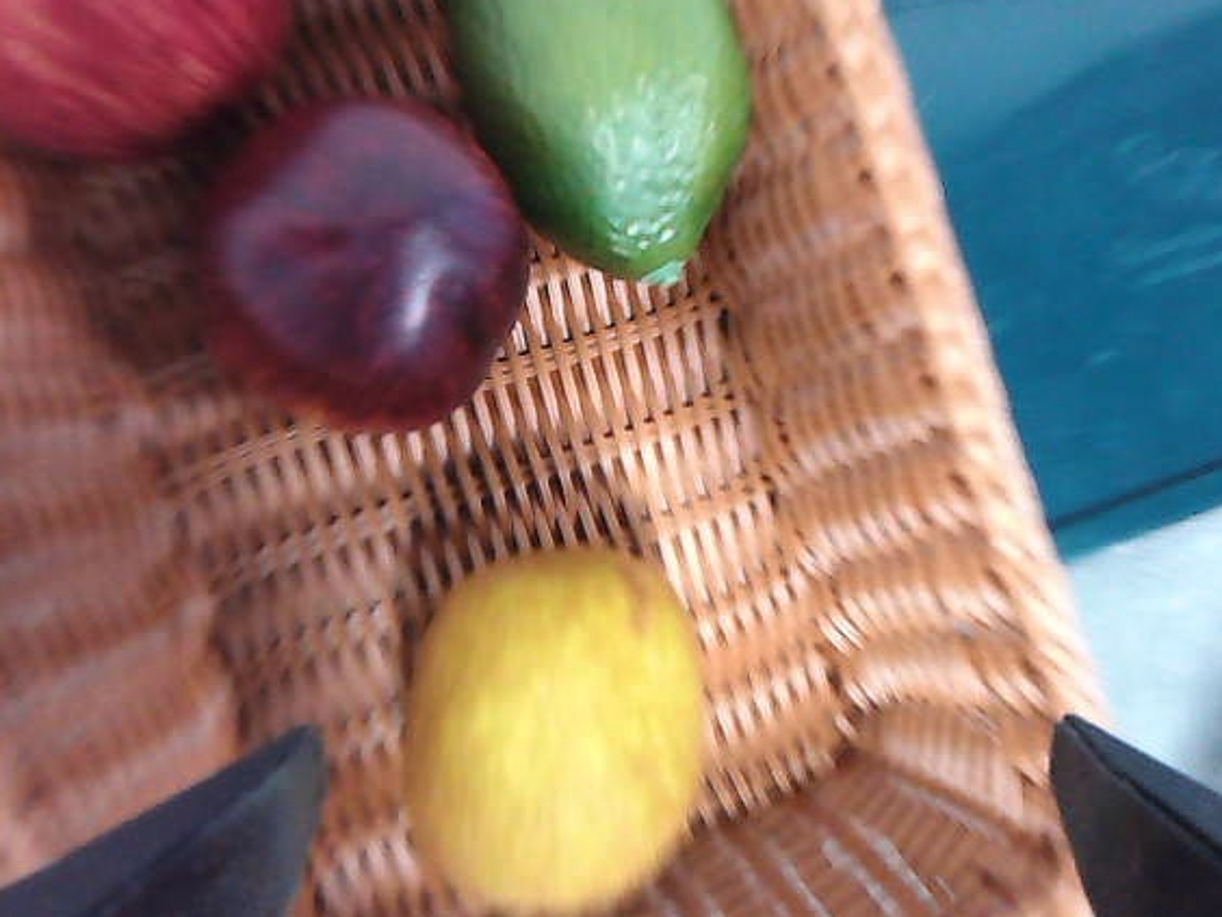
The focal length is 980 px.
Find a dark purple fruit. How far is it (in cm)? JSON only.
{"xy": [369, 256], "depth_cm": 16.4}
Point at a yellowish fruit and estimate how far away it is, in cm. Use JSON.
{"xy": [553, 729], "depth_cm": 17.7}
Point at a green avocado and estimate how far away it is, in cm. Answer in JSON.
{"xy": [607, 111], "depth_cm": 18.2}
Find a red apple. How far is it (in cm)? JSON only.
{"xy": [113, 57], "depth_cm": 16.0}
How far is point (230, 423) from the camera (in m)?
0.213
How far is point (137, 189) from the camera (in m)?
0.209
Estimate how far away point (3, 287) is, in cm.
18.4
